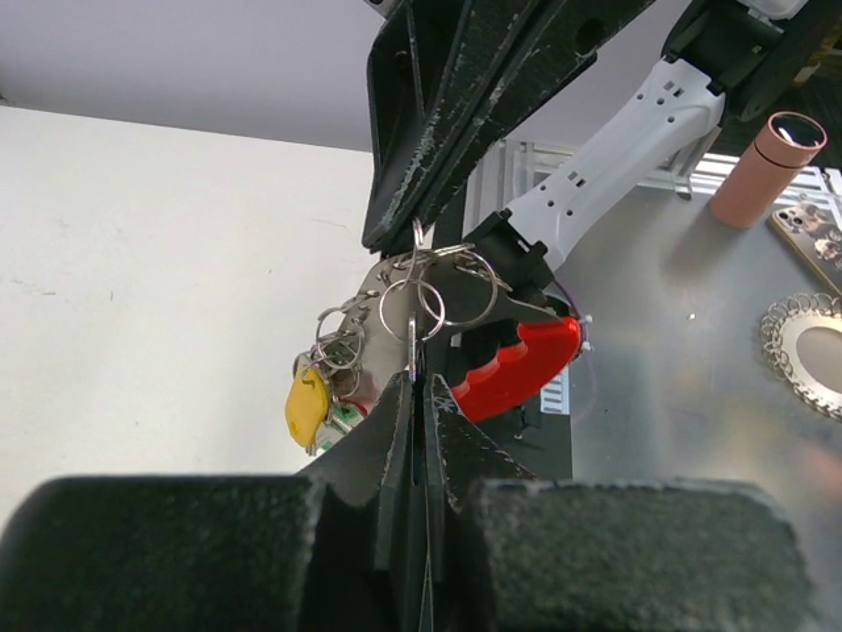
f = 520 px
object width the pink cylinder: 0.06 m
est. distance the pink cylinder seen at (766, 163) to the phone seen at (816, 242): 0.14 m
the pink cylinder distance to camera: 0.59 m
